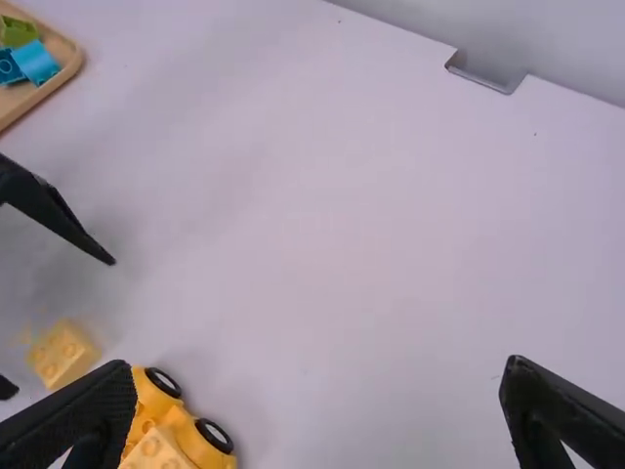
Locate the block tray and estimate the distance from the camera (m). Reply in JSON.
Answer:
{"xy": [66, 70], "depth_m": 0.404}

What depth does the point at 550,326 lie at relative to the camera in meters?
0.235

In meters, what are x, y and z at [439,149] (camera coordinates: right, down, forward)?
(0.101, -0.071, 0.305)

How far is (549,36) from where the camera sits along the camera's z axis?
315mm

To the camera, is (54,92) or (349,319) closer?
(349,319)

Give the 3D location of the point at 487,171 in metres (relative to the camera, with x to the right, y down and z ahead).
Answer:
(0.132, -0.051, 0.290)

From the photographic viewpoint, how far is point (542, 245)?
259 mm

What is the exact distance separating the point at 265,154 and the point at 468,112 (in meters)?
0.174

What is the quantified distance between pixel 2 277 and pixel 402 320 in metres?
0.319

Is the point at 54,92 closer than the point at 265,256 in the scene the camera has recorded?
No

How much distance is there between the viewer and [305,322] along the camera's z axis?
258 mm

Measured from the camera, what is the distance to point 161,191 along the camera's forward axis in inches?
12.80

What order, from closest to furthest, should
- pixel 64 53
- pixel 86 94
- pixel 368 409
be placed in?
pixel 368 409 < pixel 86 94 < pixel 64 53

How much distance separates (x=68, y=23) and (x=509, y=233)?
1.787ft

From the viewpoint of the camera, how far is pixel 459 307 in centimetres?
24.8

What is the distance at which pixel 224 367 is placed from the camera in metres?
0.252

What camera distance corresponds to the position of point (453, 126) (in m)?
0.314

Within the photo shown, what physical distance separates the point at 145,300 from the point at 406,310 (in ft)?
0.618
